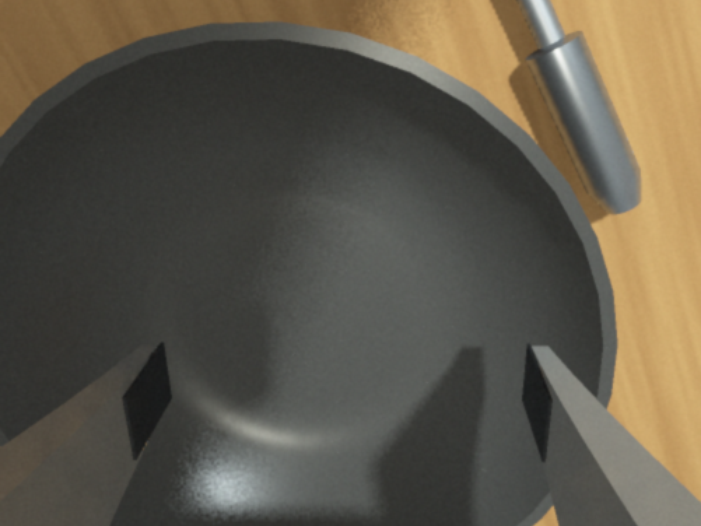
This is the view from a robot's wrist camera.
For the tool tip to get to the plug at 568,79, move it 4.7 cm right, 5.8 cm up and 2.2 cm forward.
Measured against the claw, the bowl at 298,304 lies left.
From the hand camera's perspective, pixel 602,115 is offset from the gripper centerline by 5.0 cm up.
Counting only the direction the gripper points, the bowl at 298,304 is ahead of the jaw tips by 3.3 cm.
